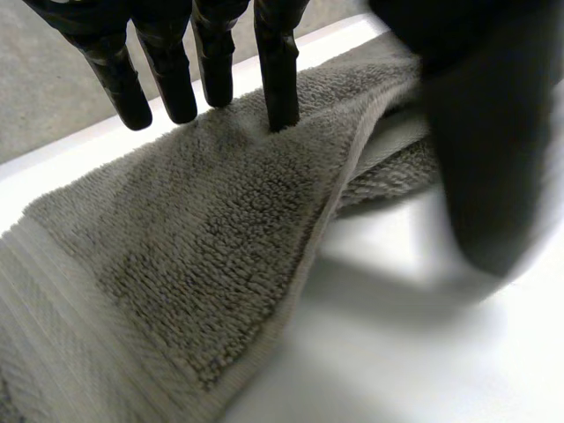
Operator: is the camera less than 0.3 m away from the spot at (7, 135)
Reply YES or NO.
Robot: NO
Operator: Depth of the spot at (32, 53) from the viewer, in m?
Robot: The depth is 0.530 m.
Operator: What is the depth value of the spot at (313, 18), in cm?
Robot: Somewhere near 86.3 cm.
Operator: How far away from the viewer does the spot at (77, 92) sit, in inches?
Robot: About 22.9 in from the camera.
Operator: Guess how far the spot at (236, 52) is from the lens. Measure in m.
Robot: About 0.750 m from the camera.
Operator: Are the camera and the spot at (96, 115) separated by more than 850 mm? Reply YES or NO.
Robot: NO
